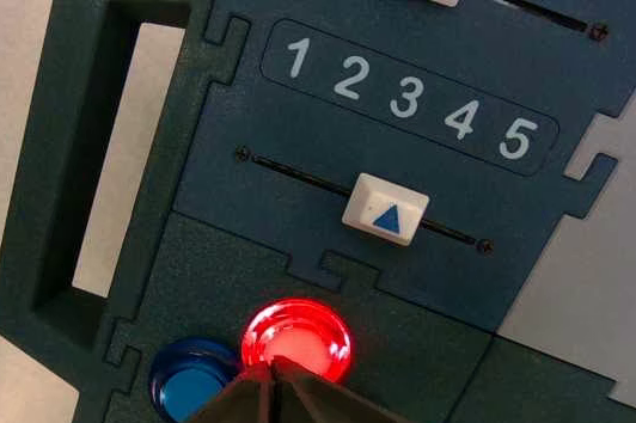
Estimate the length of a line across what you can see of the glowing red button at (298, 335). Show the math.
Physical span ≈ 3.1 cm
Edge pixels: (247, 326), (350, 346)
Span in the image = √((350 − 247)² + (346 − 326)²) = 105 px
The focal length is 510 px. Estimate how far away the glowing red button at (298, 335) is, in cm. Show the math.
Depth = focal length × physical span ÷ span in the image = 510 × 3.1 ÷ 105 = 15.1 cm
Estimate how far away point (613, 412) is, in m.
0.147
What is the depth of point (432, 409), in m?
0.154
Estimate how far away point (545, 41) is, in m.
0.123
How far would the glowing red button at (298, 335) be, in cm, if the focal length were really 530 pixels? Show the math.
Depth = focal length × physical span ÷ span in the image = 530 × 3.1 ÷ 105 = 15.6 cm
